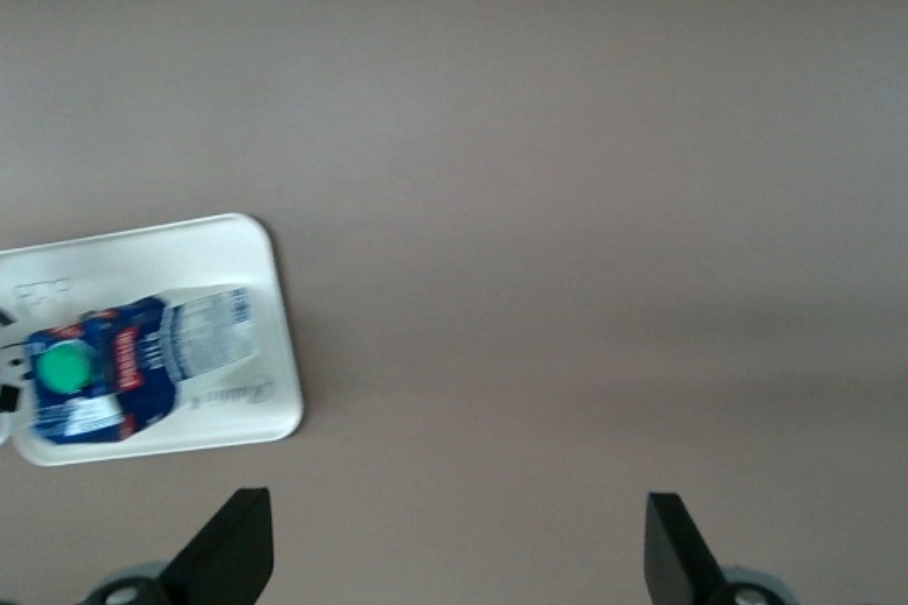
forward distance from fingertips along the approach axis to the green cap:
25.3 cm
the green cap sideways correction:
28.0 cm left
